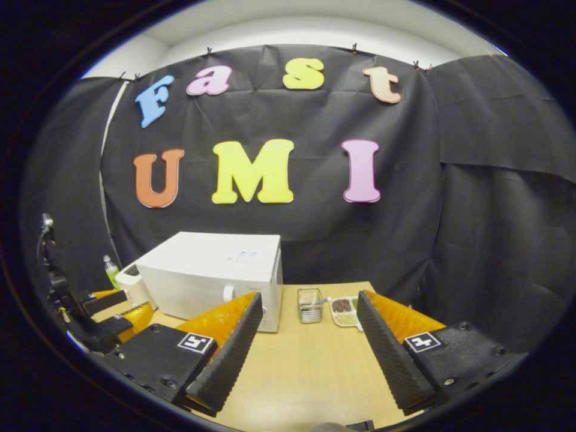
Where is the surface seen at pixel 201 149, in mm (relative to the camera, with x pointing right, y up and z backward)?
(-389, 338, -753)

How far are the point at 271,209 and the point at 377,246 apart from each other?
51.6 cm

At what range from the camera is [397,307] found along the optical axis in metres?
0.099

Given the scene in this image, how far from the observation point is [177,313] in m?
0.463

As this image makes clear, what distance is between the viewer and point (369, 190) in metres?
0.761

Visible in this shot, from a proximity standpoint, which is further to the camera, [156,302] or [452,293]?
[452,293]

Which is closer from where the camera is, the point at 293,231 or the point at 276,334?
the point at 276,334

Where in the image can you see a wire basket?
[311, 305]

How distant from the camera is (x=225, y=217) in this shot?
0.828 metres

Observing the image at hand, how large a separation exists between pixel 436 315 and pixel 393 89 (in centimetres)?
129.1

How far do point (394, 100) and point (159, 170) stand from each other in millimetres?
1168

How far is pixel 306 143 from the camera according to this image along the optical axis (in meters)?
0.759

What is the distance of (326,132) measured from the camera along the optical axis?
73.9 cm

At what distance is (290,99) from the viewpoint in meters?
0.713

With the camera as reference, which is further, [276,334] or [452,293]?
[452,293]

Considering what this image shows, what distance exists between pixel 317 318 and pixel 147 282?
543 millimetres

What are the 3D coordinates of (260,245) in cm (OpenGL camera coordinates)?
(-9.2, -10.7, -61.8)

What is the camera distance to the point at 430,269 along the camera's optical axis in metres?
0.747
